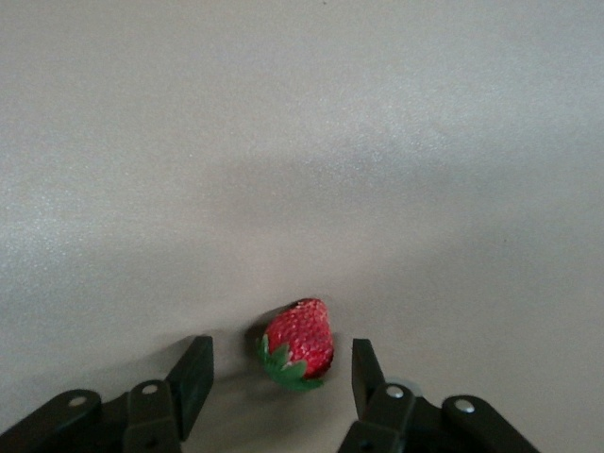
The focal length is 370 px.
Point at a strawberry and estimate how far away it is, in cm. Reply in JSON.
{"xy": [296, 344], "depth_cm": 14.3}
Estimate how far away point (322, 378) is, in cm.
15.0
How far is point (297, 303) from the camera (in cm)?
15.9
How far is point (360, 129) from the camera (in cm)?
16.1
